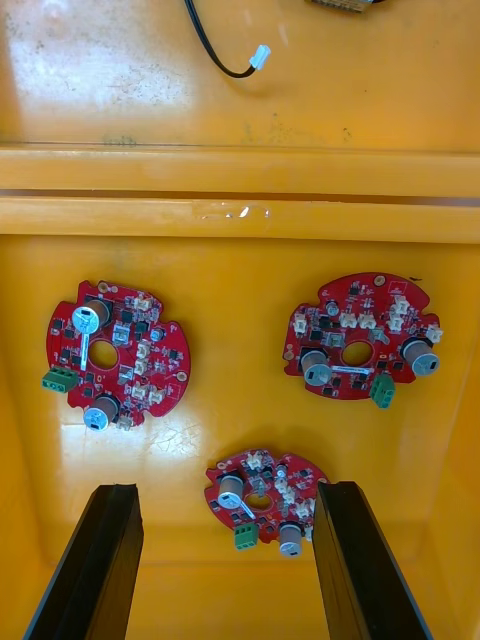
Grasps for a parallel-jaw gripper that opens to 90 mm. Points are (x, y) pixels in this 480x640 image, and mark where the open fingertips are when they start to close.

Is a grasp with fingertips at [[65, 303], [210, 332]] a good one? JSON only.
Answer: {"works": true}

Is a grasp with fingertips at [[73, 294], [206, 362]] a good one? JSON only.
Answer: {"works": true}

